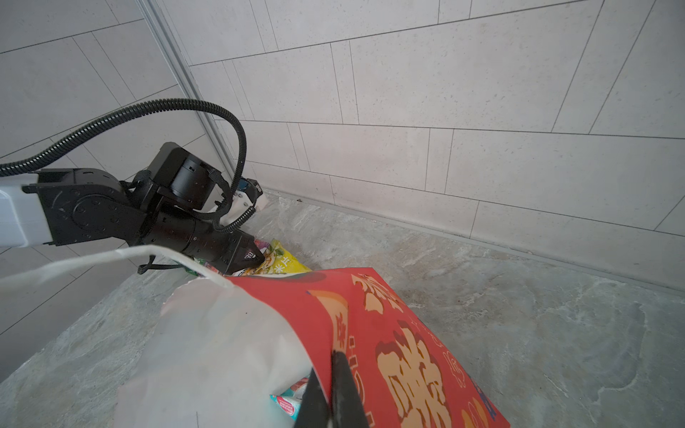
Of the two, the surface at (592, 384) and the surface at (437, 206), which one is farther back? The surface at (437, 206), by depth.
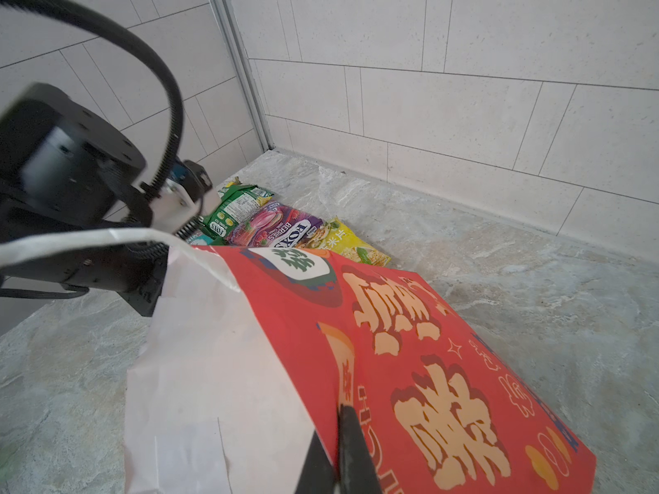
Of the two, the surface at (574, 50) and the surface at (162, 113), which one is farther back? The surface at (162, 113), by depth.
